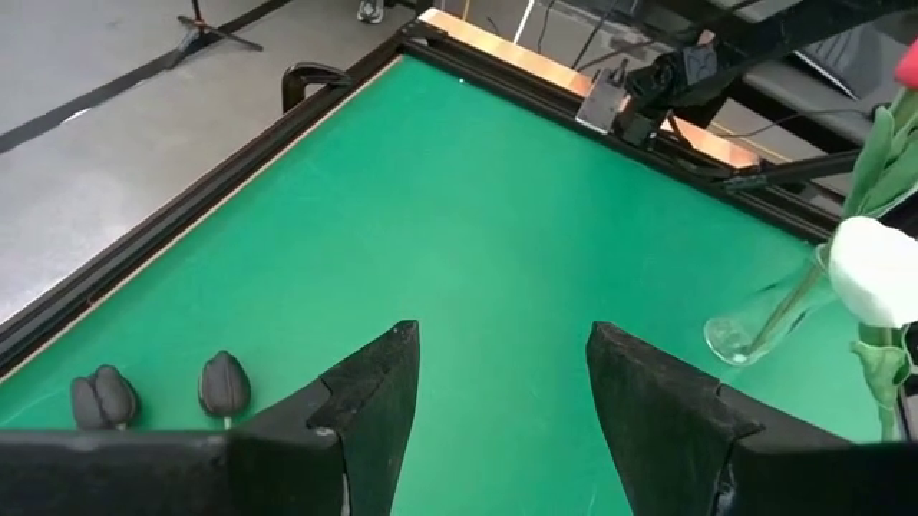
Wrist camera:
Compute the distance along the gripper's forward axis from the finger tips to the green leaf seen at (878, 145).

approx. 0.222 m

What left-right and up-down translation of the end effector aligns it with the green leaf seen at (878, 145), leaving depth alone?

0.269 m right, 0.024 m up

